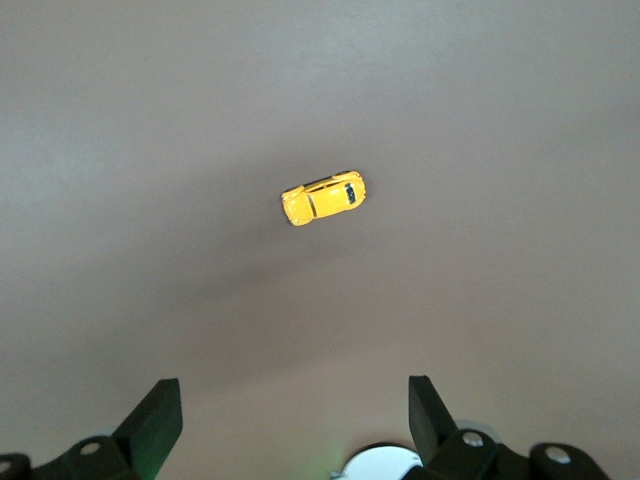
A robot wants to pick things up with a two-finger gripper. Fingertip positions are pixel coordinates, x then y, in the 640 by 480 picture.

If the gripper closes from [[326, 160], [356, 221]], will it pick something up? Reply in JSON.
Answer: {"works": true}

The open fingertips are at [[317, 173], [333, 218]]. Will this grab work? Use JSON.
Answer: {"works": true}

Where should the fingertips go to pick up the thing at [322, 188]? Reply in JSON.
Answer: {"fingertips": [[316, 173], [332, 219]]}

